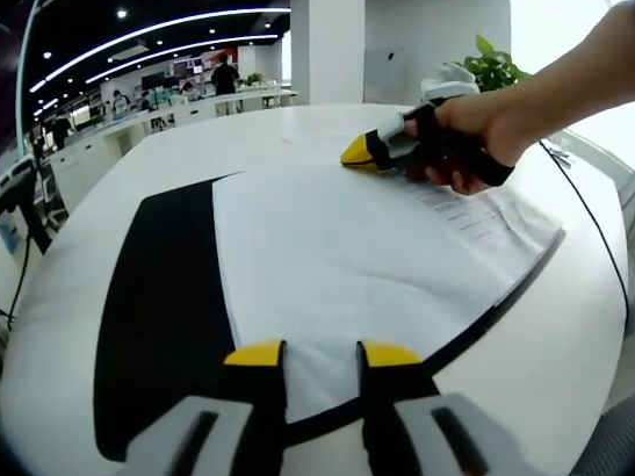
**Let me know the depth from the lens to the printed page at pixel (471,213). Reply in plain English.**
The printed page at pixel (471,213) lies at roughly 8.4 inches from the camera.

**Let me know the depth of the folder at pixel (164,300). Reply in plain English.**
The folder at pixel (164,300) lies at roughly 5.8 inches from the camera.

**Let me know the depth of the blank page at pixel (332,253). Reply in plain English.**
The blank page at pixel (332,253) lies at roughly 7.1 inches from the camera.

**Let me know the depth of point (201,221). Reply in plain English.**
Point (201,221) lies at roughly 9.0 inches from the camera.

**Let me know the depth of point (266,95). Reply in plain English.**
Point (266,95) lies at roughly 84.3 inches from the camera.

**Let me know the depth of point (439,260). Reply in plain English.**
Point (439,260) lies at roughly 6.5 inches from the camera.

